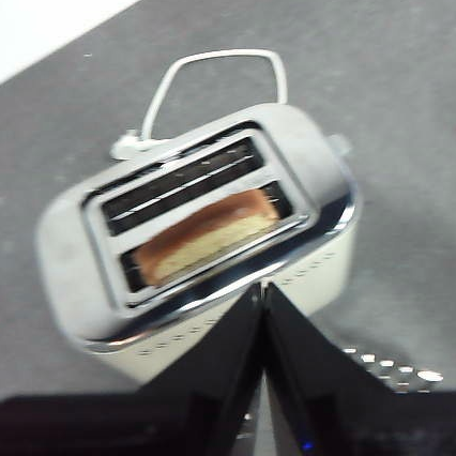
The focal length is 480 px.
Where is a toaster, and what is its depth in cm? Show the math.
Position in the image: (137, 324)
Endpoints: (63, 331), (341, 155)
Size in the image = √((341 − 63)² + (331 − 155)²) = 329 px
Actual size ≈ 24.9 cm
Distance from the camera = focal length × actual size / size in the image = 480 × 24.9 / 329 = 36.3 cm
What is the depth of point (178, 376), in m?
0.083
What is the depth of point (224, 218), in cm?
33.5
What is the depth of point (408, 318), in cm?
50.9
